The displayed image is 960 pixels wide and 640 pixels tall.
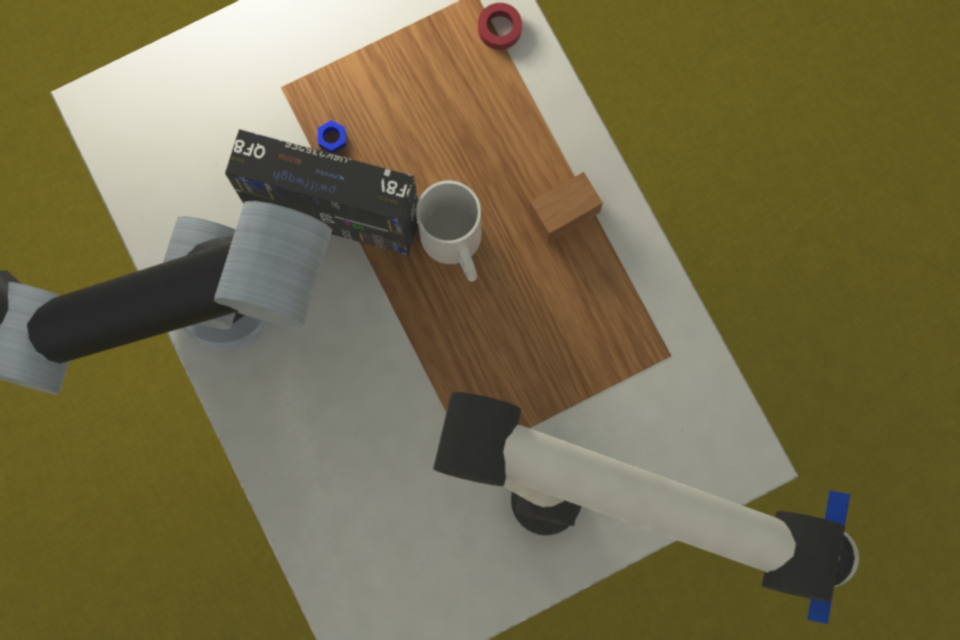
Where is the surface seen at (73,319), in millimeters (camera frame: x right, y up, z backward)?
(-412, 1, -1612)

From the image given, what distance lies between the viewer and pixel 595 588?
8.302 feet

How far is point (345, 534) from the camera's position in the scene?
1.80 meters

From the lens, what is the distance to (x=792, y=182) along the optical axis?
264.8 centimetres

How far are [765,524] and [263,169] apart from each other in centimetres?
68.1

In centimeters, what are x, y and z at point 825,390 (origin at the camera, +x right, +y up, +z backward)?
(56.2, -11.5, -258.5)

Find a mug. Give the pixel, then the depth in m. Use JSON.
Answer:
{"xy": [449, 222], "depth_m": 1.862}

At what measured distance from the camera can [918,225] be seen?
2634mm

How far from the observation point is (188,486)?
256.4 centimetres

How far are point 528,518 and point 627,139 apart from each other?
1054 millimetres

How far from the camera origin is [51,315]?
1628mm

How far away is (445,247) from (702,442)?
0.37 meters

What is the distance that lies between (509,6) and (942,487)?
116.3 centimetres

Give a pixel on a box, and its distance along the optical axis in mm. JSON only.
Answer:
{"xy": [327, 189], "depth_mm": 1700}

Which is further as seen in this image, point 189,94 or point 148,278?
point 189,94

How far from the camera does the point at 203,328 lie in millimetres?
1811

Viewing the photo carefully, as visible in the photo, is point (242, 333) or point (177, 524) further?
point (177, 524)

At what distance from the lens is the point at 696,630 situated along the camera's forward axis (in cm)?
251.7

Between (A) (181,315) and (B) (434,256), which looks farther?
(B) (434,256)
